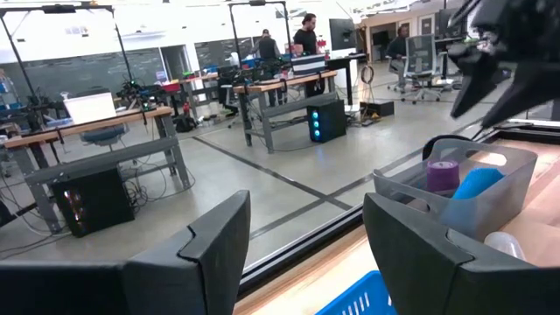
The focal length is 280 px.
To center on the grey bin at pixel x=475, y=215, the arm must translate right.
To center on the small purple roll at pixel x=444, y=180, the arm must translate right.
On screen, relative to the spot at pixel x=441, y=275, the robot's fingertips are higher.
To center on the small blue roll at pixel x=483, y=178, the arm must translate right.
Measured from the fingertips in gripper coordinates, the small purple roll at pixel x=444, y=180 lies 24 centimetres right, 12 centimetres down and 30 centimetres forward.
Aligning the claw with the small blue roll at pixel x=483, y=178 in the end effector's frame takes 24 centimetres right and 9 centimetres down.
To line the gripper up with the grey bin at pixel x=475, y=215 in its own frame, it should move 20 centimetres right and 11 centimetres down.
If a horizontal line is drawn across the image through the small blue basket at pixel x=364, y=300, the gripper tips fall above it.
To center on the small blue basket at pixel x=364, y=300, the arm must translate right.
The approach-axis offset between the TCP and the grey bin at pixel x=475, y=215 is 17 centimetres.
